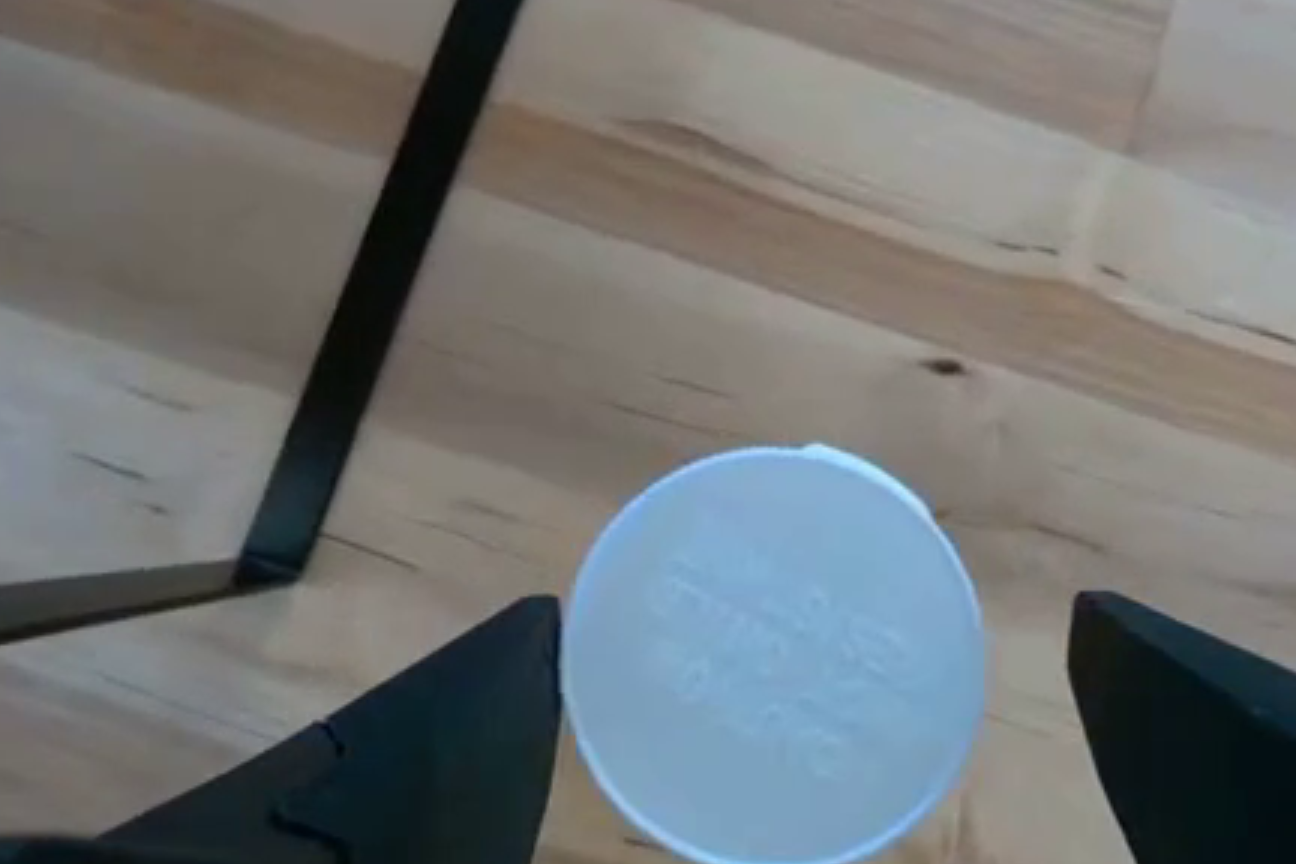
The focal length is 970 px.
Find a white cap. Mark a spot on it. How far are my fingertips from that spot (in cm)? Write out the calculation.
Where the fingertips would meet: at (831, 635), depth: about 10.9 cm
White cap: at (775, 661), depth: about 9.7 cm
Forward = object depth - fingertip depth = 9.7 - 10.9 = -1.2 cm
Right of the fingertips: about -0.7 cm
Down from the fingertips: about 0.1 cm
Total distance = sqrt(forward^2 + right^2 + down^2) = sqrt((-1.2)^2 + (-0.7)^2 + 0.1^2) = 1.4 cm
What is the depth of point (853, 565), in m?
0.099
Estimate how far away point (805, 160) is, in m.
0.170
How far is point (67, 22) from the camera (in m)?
0.163
